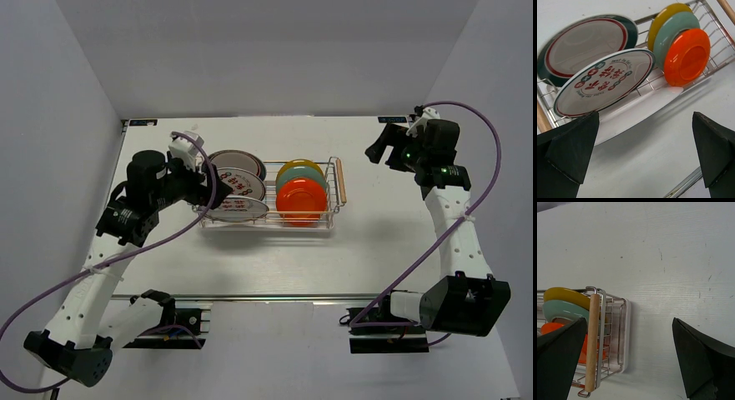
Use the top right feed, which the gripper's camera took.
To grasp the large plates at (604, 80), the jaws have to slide left.
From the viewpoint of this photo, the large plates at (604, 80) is 0.304 m away.
